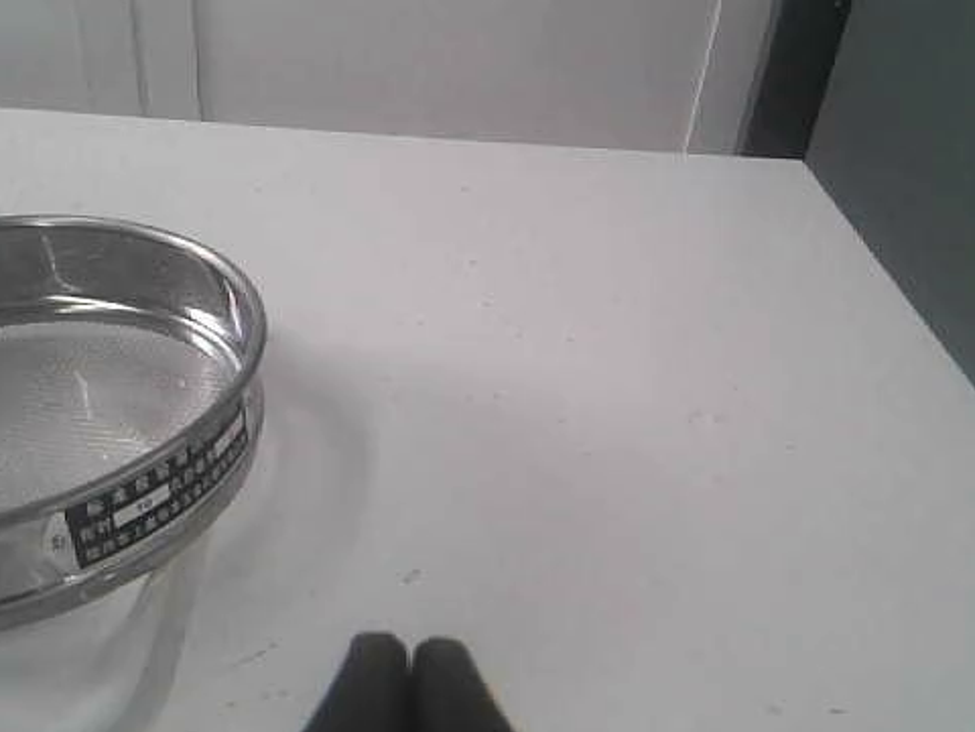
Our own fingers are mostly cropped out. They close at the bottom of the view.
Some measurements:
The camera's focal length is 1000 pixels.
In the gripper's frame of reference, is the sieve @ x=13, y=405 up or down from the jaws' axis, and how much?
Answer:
Down 2.2 in.
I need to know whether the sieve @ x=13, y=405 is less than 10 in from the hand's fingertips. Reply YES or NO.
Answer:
NO.
